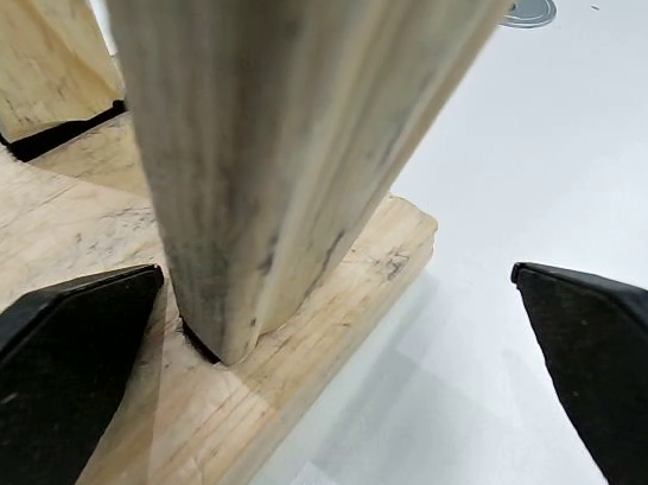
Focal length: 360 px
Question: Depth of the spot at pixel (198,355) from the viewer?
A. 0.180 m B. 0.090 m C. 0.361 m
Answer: B

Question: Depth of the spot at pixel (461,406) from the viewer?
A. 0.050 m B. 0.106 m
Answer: B

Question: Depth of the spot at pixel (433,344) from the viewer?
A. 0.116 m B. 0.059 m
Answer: A

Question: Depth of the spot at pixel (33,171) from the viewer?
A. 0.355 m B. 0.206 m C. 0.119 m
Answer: C

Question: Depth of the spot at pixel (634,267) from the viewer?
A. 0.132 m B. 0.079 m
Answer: A

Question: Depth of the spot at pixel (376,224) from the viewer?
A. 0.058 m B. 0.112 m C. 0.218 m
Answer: B

